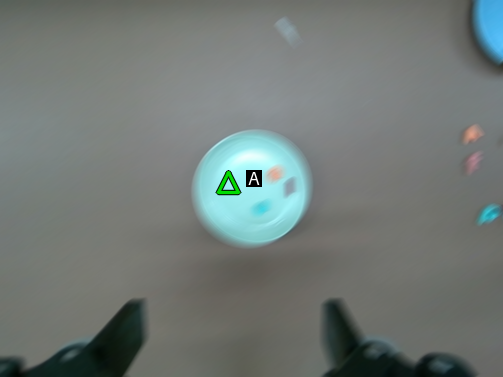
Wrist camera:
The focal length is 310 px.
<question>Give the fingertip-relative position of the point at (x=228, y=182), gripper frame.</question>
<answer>left by 1.4 inches, up by 1.8 inches, forward by 15.3 inches</answer>
